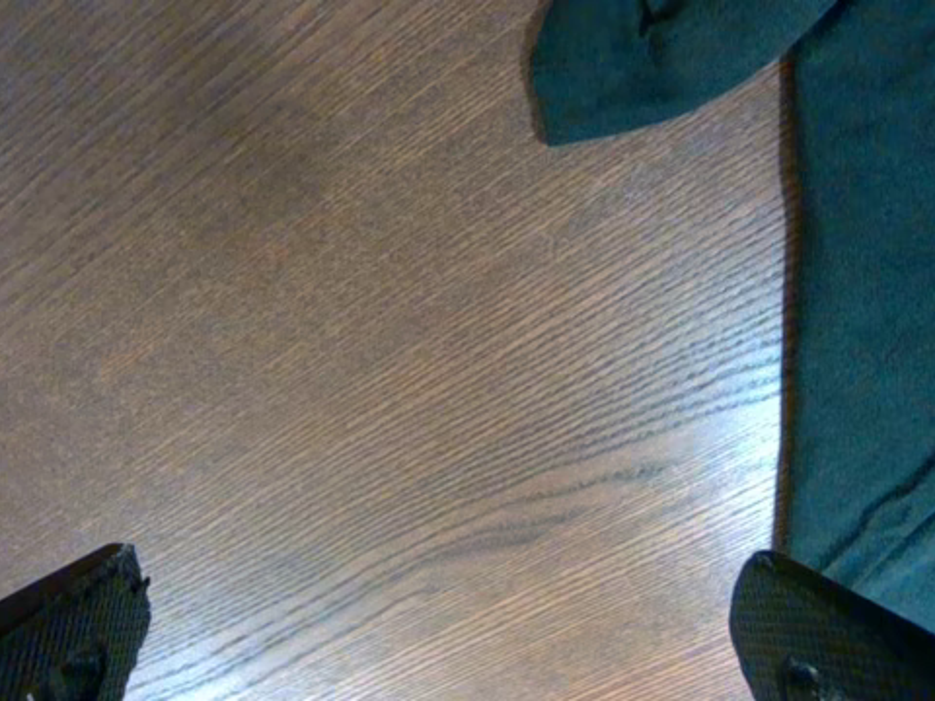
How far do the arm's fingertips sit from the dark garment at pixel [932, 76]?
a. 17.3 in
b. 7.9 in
b.
